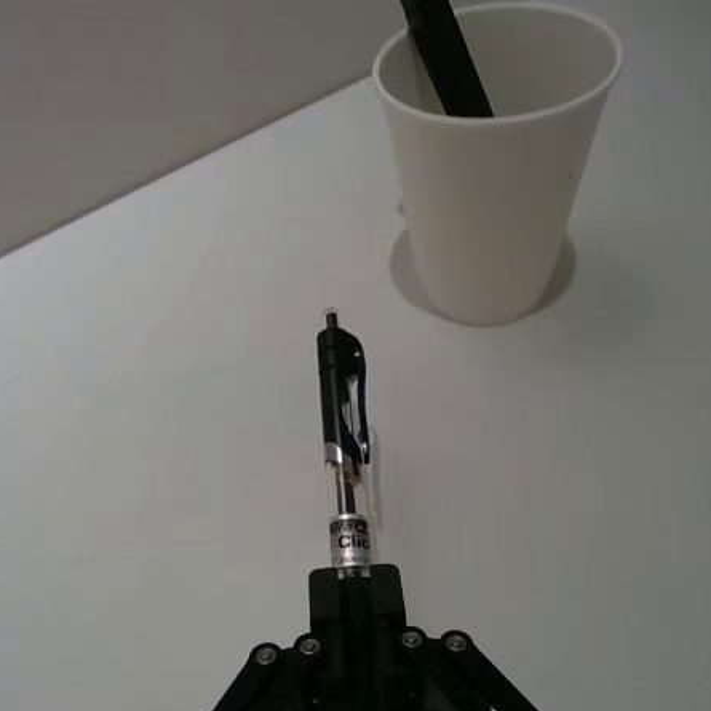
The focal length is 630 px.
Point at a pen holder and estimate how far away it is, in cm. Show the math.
Location: (502, 178)
Opposite edges: (389, 124), (577, 186)
Apparent size = sqrt((577 - 389)^2 + (186 - 124)^2) = 198 px
Actual size ≈ 7.8 cm
Depth = focal length * actual size / apparent size = 630 * 7.8 / 198 = 24.8 cm
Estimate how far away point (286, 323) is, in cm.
31.6
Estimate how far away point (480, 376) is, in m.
0.28
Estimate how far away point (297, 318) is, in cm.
31.7
